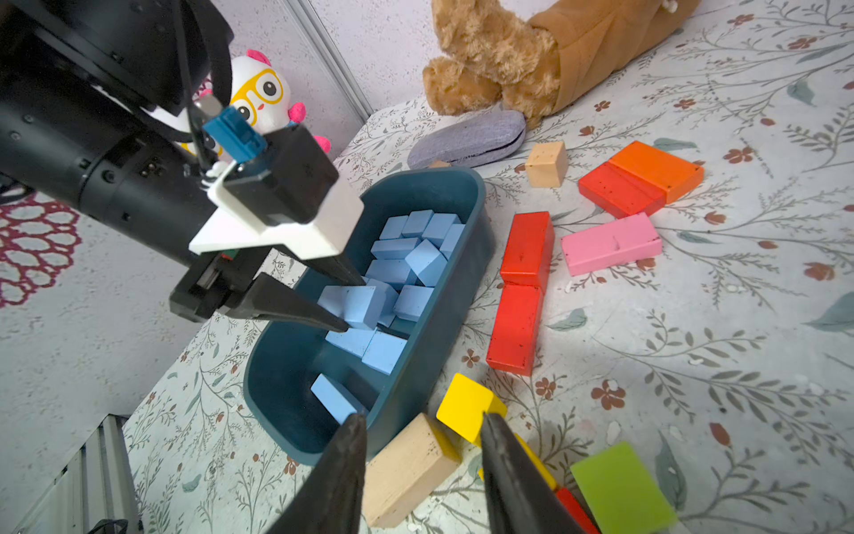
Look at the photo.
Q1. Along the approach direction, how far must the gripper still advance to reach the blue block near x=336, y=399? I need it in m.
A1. 0.112 m along the approach axis.

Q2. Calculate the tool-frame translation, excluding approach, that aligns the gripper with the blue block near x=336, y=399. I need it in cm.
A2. The gripper should go 7.5 cm to the left and 11.9 cm down.

